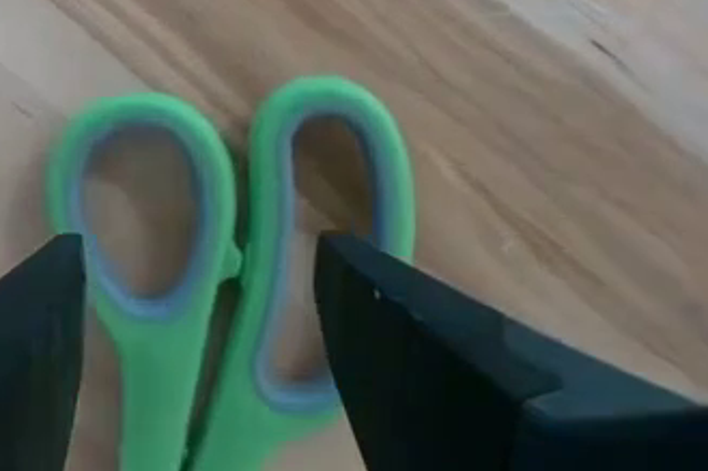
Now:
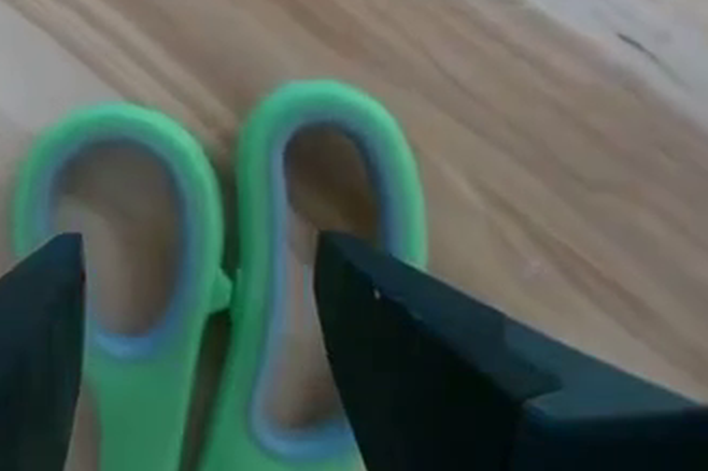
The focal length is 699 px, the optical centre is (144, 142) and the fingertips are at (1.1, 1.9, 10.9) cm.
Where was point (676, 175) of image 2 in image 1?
[633, 166]
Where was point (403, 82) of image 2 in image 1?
[398, 78]
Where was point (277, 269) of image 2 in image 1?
[283, 245]
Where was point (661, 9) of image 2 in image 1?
[629, 19]
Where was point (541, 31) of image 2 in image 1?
[521, 35]
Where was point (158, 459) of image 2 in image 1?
[172, 409]
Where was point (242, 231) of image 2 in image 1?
[253, 209]
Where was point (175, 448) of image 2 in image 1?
[188, 399]
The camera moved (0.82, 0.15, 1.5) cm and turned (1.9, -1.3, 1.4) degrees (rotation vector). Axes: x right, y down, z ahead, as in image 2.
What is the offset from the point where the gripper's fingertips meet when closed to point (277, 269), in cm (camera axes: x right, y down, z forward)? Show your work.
Same point in image 1: (283, 245)
Lens distortion: small
Corrected for the turn = (283, 245) rotated by (-1.9, 1.3, -1.4) degrees = (303, 266)
Disparity in x = 303 - 277 = 26 px
Pixels from centre = 303 - 144 = 159 px
Depth = (focal length * move right - pixels from centre * move ahead) / disparity = (699 * 0.82 - 159 * 1.5) / 26 = (573.18 - 238.5) / 26 = 334.68 / 26 = 12.9 cm
Right of the camera = (x - centre x) * depth / focal length = (277 - 144) * 12.9 / 699 = 2.5 cm
Down from the camera = (y - centre y) * depth / focal length = (269 - 142) * 12.9 / 699 = 2.3 cm
From the fingertips = (right, down, depth) - fingertips = (2.5, 2.3, 12.9) - (1.1, 1.9, 10.9) = (1.4, 0.4, 2.0) cm
If I closed now, would that point be between the fingertips? no
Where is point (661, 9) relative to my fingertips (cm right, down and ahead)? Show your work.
Same point in image 1: (629, 19)
Lens distortion: small
Corrected for the turn = (629, 19) rotated by (-1.9, 1.3, -1.4) degrees = (647, 29)
Disparity in y = 29 - 9 = 20 px
Pixels from centre = 29 - 142 = -113 px
Depth = (focal length * move down - pixels from centre * move ahead) / disparity = (699 * 0.15 - (-113) * 1.5) / 20 = (104.85 - (-169.5)) / 20 = 274.35 / 20 = 13.7 cm
Right of the camera = (x - centre x) * depth / focal length = (661 - 144) * 13.7 / 699 = 10.1 cm
Down from the camera = (y - centre y) * depth / focal length = (9 - 142) * 13.7 / 699 = -2.6 cm
From the fingertips = (right, down, depth) - fingertips = (10.1, -2.6, 13.7) - (1.1, 1.9, 10.9) = (9.0, -4.5, 2.8) cm
If I closed now, would that point be between the fingertips? no
